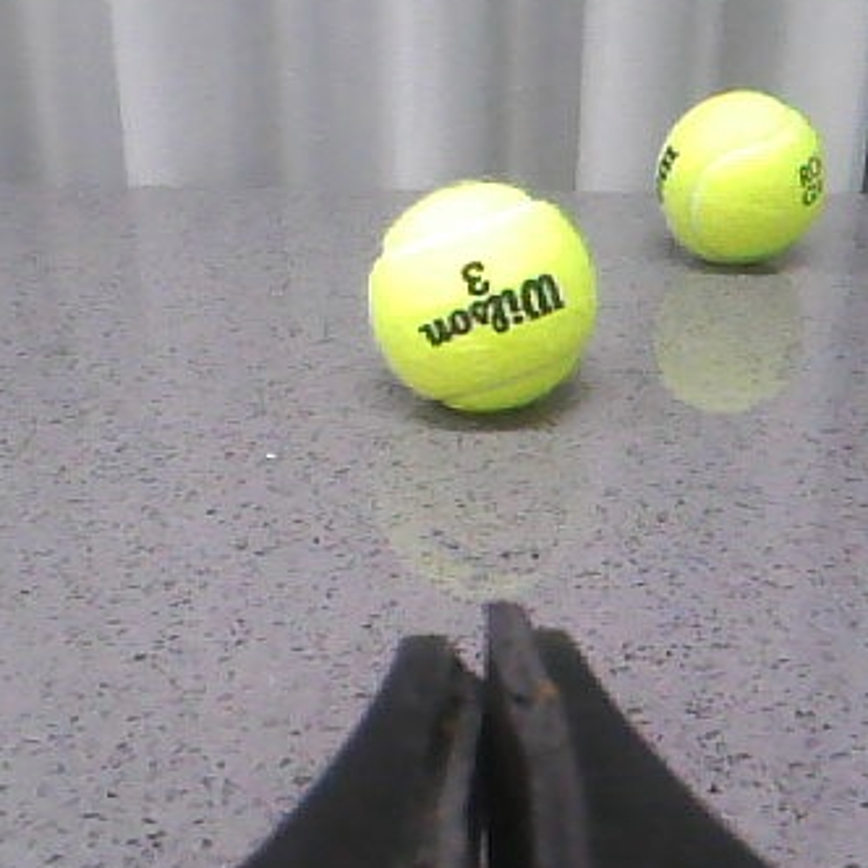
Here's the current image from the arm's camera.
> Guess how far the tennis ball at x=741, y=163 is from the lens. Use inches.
Measured from the camera, the tennis ball at x=741, y=163 is 18.3 in away.
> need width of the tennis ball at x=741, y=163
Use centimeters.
The estimated width of the tennis ball at x=741, y=163 is 6.1 cm.
